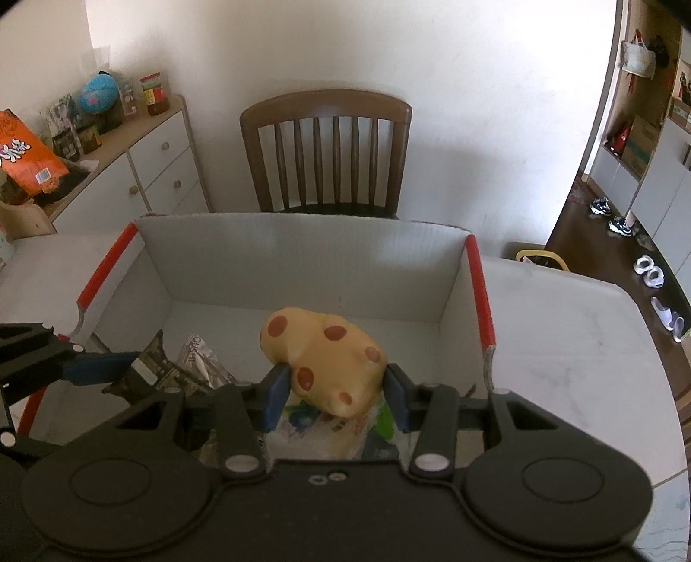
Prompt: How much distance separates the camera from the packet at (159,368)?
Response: 15.6 centimetres

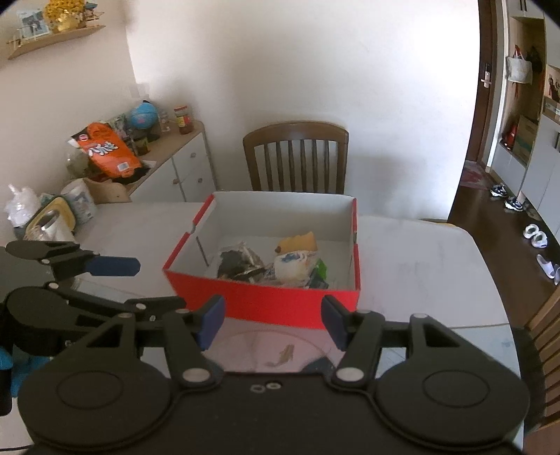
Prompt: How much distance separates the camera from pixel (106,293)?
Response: 46.4 centimetres

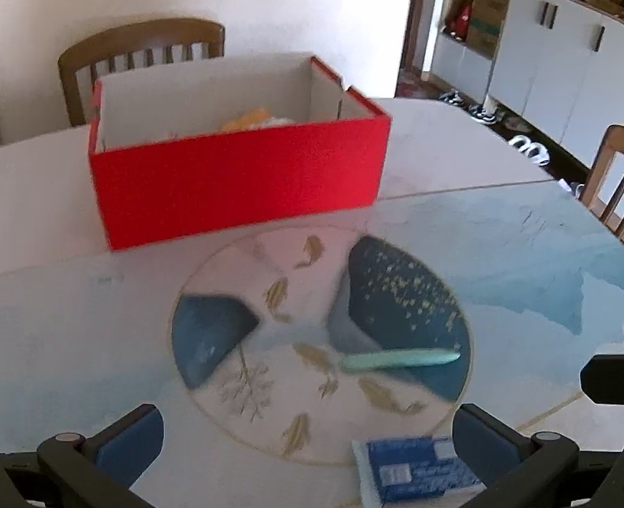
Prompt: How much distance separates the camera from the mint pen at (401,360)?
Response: 32.3 centimetres

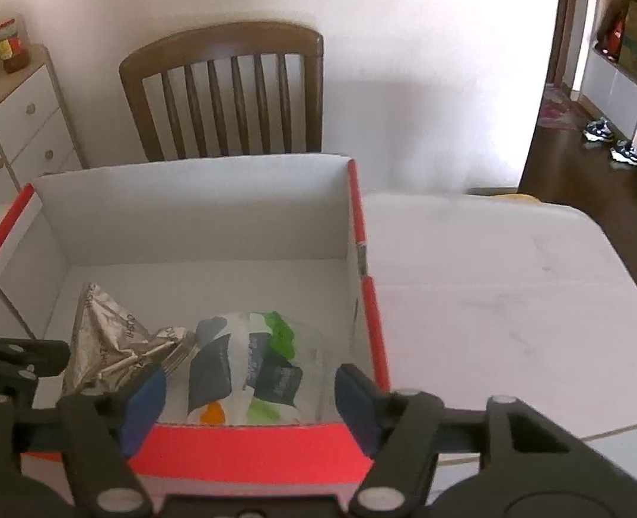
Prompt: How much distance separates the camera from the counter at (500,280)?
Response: 38.5 centimetres

